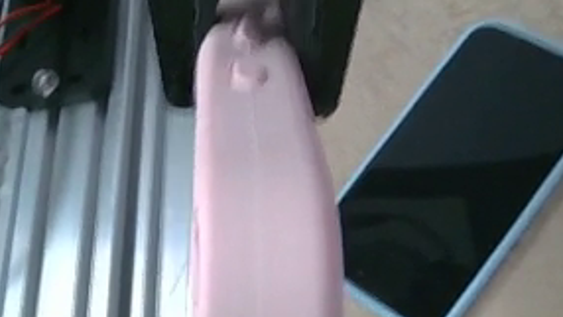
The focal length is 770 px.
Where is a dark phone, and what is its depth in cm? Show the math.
Pixel: (459, 178)
Endpoints: (366, 304), (554, 44)
Span in pixels = √((554 − 366)² + (304 − 44)²) = 321 px
Real span ≈ 15.0 cm
Distance from the camera = focal length × real span ÷ span in pixels = 770 × 15.0 ÷ 321 = 36.0 cm
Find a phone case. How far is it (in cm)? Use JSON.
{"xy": [516, 30], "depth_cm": 36.4}
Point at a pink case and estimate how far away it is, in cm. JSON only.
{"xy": [266, 256], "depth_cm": 6.7}
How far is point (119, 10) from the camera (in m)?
0.452
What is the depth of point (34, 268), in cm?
40.3
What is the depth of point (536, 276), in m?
0.327
